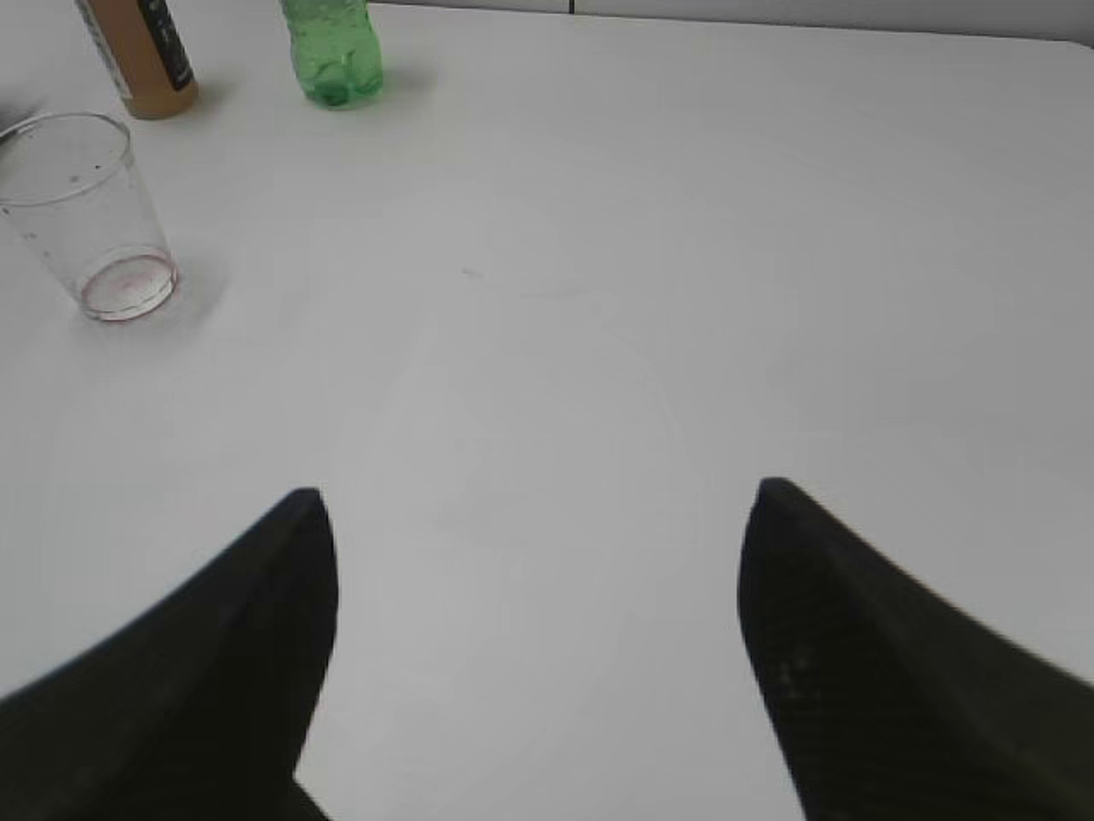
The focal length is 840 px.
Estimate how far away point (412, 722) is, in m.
0.319
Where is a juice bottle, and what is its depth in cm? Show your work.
Location: (137, 60)
Edge pixels: (106, 67), (179, 32)
Apparent size = sqrt((179 - 106)**2 + (67 - 32)**2) = 81 px
Physical size ~ 5.1 cm
Distance from the camera = focal length * physical size / apparent size = 840 * 5.1 / 81 = 52.9 cm
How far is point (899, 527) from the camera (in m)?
0.369
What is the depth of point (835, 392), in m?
0.416
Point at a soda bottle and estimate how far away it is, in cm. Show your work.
Location: (334, 52)
Edge pixels: (293, 58), (378, 40)
Apparent size = sqrt((378 - 293)**2 + (58 - 40)**2) = 87 px
Physical size ~ 5.7 cm
Distance from the camera = focal length * physical size / apparent size = 840 * 5.7 / 87 = 55.0 cm
